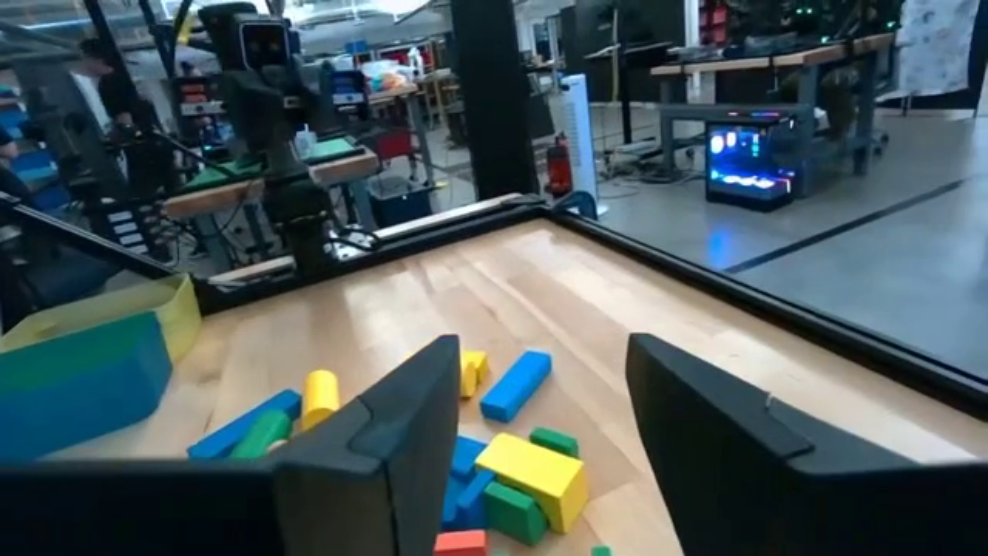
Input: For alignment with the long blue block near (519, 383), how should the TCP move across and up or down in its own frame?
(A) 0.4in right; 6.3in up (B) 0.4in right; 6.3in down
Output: B
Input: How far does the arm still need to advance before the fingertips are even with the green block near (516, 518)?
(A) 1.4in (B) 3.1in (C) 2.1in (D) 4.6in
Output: D
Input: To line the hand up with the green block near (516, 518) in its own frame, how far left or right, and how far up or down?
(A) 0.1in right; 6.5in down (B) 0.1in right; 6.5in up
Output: A
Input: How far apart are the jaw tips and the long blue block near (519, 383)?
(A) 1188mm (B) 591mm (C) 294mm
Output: C
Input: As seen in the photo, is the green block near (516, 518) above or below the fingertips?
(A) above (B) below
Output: B
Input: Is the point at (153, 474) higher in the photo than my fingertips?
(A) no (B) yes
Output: A
